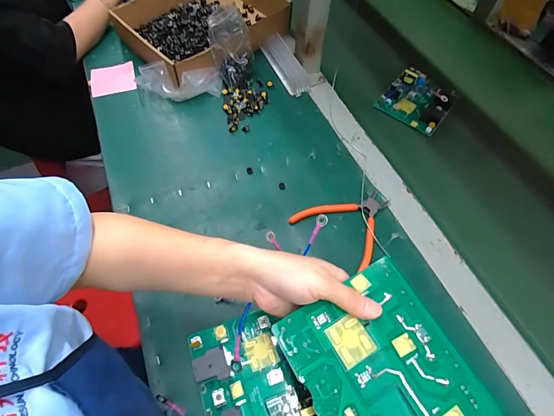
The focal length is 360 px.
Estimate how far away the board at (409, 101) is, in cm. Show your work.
Opposite edges: (390, 84), (442, 122)
Real size ≈ 11.8 cm
Size in pixels = √((442 - 390)² + (122 - 84)²) = 64 px
Depth = focal length · real size / size in pixels = 360 · 11.8 / 64 = 66.4 cm
